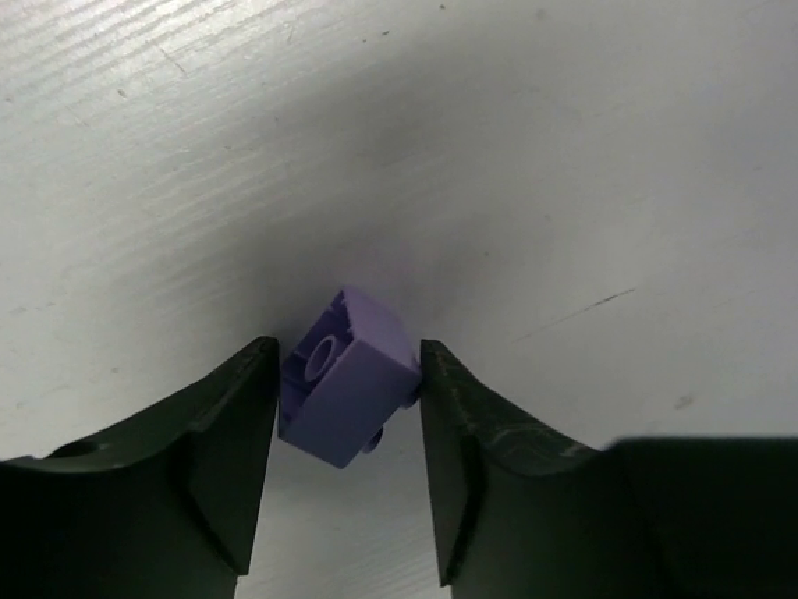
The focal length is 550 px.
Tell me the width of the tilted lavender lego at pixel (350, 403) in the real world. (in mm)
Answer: 41 mm
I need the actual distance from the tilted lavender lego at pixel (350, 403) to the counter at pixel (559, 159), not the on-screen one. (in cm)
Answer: 8.2 cm
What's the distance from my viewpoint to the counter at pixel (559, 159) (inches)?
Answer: 5.6 in
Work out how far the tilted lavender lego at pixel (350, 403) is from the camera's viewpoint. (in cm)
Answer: 13.1 cm
